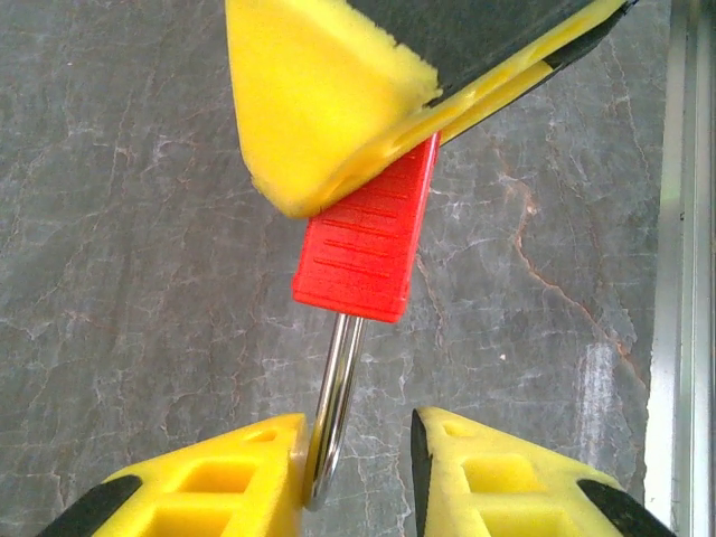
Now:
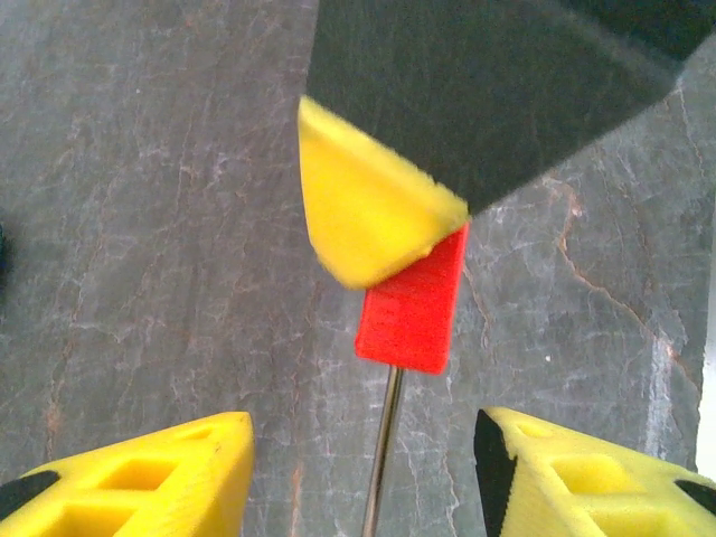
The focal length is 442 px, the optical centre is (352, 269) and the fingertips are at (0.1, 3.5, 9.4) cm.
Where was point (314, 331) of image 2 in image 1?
[259, 328]
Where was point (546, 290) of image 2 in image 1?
[501, 287]
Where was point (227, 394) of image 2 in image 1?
[159, 396]
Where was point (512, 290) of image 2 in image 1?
[468, 286]
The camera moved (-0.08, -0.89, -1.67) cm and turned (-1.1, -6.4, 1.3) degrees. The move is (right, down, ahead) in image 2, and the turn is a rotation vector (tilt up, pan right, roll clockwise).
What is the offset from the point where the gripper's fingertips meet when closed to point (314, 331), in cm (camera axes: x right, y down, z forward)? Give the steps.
Same point in image 1: (259, 328)
Lens distortion: small
Without the rotation = (259, 328) rotated by (1.1, 6.4, -1.3) degrees = (311, 320)
Parallax in y = 320 - 331 = -11 px
Pixels from centre = 320 - 269 = 51 px
Depth = (focal length × move down - pixels from centre × move ahead) / parallax = (442 × (-0.89) - 51 × (-1.67)) / (-11) = (-393.38 - (-85.17)) / (-11) = -308.21 / (-11) = 28.0 cm
Right of the camera = (x - centre x) × depth / focal length = (314 - 352) × 28.0 / 442 = -2.4 cm
Down from the camera = (y - centre y) × depth / focal length = (331 - 269) × 28.0 / 442 = 3.9 cm
From the fingertips = (right, down, depth) - fingertips = (-2.4, 3.9, 28.0) - (0.1, 3.5, 9.4) = (-2.5, 0.4, 18.6) cm
Is that point where the fingertips would close? no
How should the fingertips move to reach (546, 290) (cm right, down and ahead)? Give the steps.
Same point in image 1: (501, 287)
Lens distortion: small
Without the rotation = (501, 287) rotated by (1.1, 6.4, -1.3) degrees = (559, 275)
Parallax in y = 275 - 290 = -15 px
Pixels from centre = 275 - 269 = 6 px
Depth = (focal length × move down - pixels from centre × move ahead) / parallax = (442 × (-0.89) - 6 × (-1.67)) / (-15) = (-393.38 - (-10.02)) / (-15) = -383.36 / (-15) = 25.6 cm
Right of the camera = (x - centre x) × depth / focal length = (546 - 352) × 25.6 / 442 = 11.2 cm
Down from the camera = (y - centre y) × depth / focal length = (290 - 269) × 25.6 / 442 = 1.2 cm
From the fingertips = (right, down, depth) - fingertips = (11.2, 1.2, 25.6) - (0.1, 3.5, 9.4) = (11.1, -2.3, 16.2) cm
Is that point where the fingertips would close? no
